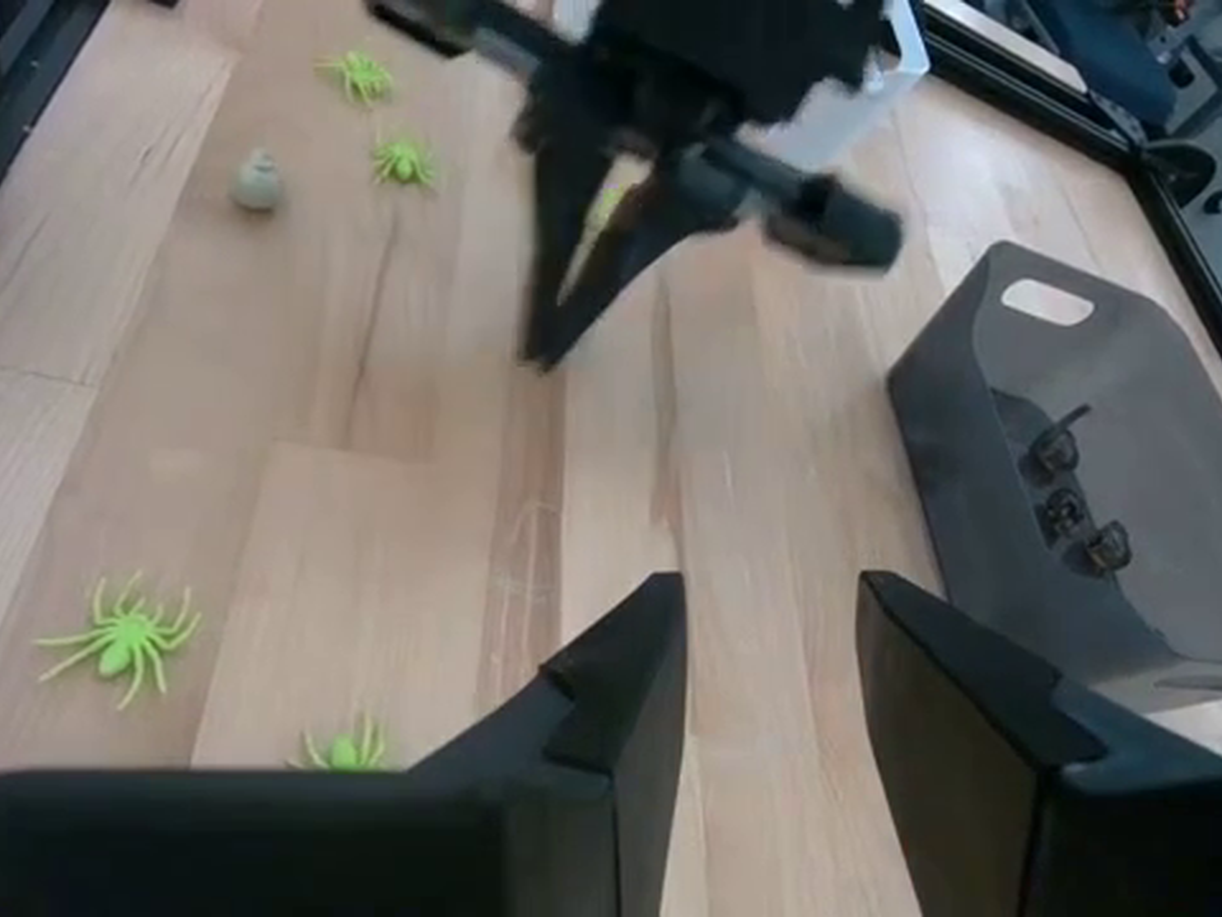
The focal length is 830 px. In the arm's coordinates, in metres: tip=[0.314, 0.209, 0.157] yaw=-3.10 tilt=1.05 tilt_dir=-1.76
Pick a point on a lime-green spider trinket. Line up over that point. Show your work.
Lime-green spider trinket: pixel (355, 752)
Spot straight below the gripper: (511, 849)
Gap right in the picture: about -0.045 m
Gap up in the picture: about 0.019 m
Picture right, in the arm's axes = (cos(yaw), sin(yaw)) = (cos(-3.10), sin(-3.10)) = (-0.999, -0.042)
Picture up, in the arm's axes = (-sin(yaw), cos(yaw)) = (0.042, -0.999)
Move = gap right * picture right + gap up * picture up = -0.045 * (-0.999, -0.042) + 0.019 * (0.042, -0.999) = (0.046, -0.017) m
New position = tip + move = (0.314, 0.209) + (0.046, -0.017) = (0.360, 0.192) m
Length of the move = sqrt(0.046^2 + (-0.017)^2) = 0.049 m
Already lined up (within 0.02 m)? 0.049 >= 0.02, so no
